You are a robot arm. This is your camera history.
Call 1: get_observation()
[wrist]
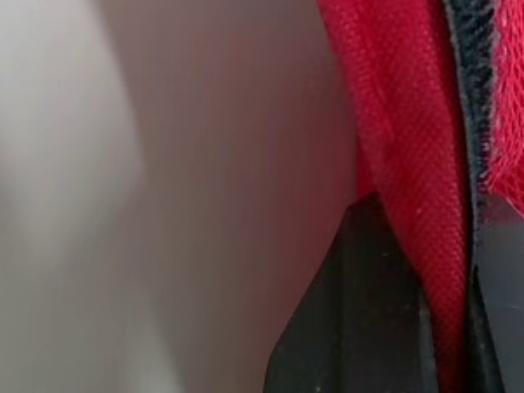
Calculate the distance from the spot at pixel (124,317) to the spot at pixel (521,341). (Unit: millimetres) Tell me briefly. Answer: They're about 48 mm apart.
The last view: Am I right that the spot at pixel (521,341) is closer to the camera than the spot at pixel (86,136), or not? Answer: yes
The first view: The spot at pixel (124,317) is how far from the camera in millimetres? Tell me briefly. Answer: About 87 mm from the camera.
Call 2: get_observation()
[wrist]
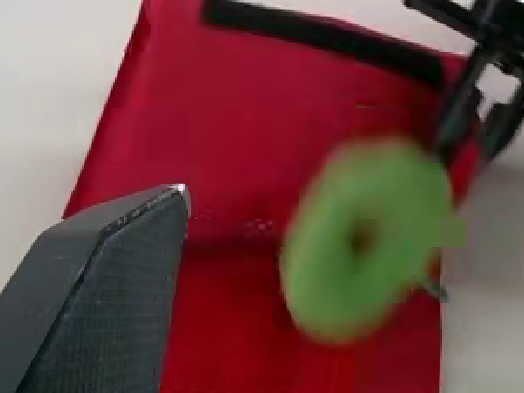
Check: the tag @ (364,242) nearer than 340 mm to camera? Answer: yes
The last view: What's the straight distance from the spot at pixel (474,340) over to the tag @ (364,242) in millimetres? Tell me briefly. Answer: Looks like 68 mm.
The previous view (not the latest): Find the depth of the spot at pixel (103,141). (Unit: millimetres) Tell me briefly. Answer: Depth: 89 mm.
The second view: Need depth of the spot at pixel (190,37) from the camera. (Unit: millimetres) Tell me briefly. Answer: Somewhere near 284 mm.
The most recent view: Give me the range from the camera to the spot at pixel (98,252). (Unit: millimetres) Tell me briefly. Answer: That's 75 mm.
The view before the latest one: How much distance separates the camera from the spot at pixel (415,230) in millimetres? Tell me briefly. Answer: Looks like 65 mm.
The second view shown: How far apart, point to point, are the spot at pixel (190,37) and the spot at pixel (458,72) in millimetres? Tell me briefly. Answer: About 113 mm apart.
